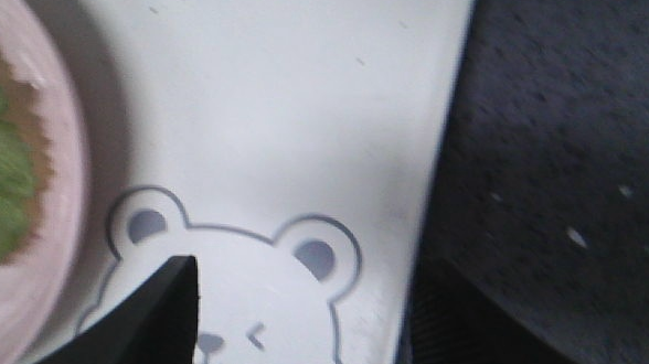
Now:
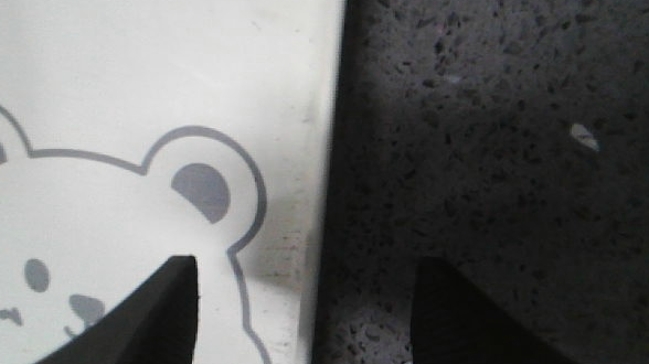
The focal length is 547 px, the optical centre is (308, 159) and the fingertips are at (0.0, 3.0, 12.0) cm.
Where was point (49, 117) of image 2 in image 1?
[207, 202]
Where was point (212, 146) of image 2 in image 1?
[327, 228]
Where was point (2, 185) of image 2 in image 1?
[158, 249]
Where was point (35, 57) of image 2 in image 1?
[204, 161]
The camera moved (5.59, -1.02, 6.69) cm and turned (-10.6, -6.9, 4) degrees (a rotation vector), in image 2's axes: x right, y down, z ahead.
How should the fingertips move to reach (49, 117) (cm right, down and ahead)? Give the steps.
Match in image 1: (207, 202)
Lens distortion: small
Corrected for the turn = (207, 202) rotated by (10.6, 6.9, -4) degrees = (274, 105)
Disparity in x = 274 - 49 = 225 px
Pixels from centre = 274 - 308 = -34 px
Depth = (focal length * move right - pixels from centre * move ahead) / disparity = (547 * 5.59 - (-34) * 6.69) / 225 = (3057.73 - (-227.46)) / 225 = 3285.19 / 225 = 14.6 cm
Right of the camera = (x - centre x) * depth / focal length = (49 - 308) * 14.6 / 547 = -6.9 cm
Down from the camera = (y - centre y) * depth / focal length = (117 - 159) * 14.6 / 547 = -1.1 cm
Offset = (right, down, depth) - fingertips = (-6.9, -1.1, 14.6) - (0.0, 3.0, 12.0) = (-6.9, -4.1, 2.6) cm
Between the fingers? no
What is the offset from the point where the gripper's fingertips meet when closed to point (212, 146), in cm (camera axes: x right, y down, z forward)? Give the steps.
Match in image 1: (327, 228)
Lens distortion: small
Corrected for the turn = (327, 228) rotated by (10.6, 6.9, -4) degrees = (395, 123)
Disparity in x = 395 - 212 = 183 px
Pixels from centre = 395 - 308 = 87 px
Depth = (focal length * move right - pixels from centre * move ahead) / disparity = (547 * 5.59 - 87 * 6.69) / 183 = (3057.73 - 582.03) / 183 = 2475.7 / 183 = 13.5 cm
Right of the camera = (x - centre x) * depth / focal length = (212 - 308) * 13.5 / 547 = -2.4 cm
Down from the camera = (y - centre y) * depth / focal length = (146 - 159) * 13.5 / 547 = -0.3 cm
Offset = (right, down, depth) - fingertips = (-2.4, -0.3, 13.5) - (0.0, 3.0, 12.0) = (-2.4, -3.3, 1.5) cm
Between the fingers? no
